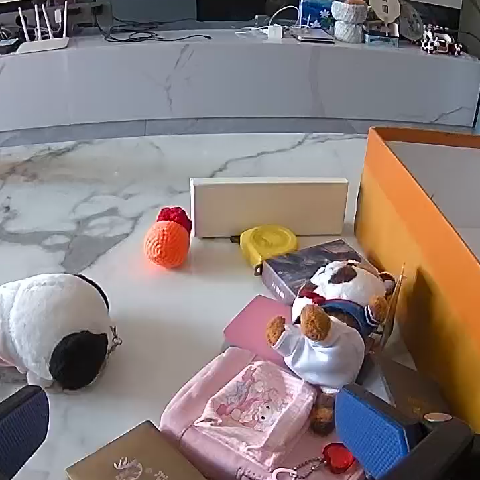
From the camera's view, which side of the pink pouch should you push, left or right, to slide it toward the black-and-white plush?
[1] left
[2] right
2
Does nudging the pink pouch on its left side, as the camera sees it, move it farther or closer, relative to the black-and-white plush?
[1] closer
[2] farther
2
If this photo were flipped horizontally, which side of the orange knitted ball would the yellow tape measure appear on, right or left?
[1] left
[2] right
1
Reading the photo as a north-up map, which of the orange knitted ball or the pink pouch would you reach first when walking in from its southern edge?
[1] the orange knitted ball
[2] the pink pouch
2
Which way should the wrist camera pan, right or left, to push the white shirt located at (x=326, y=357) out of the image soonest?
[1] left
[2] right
1
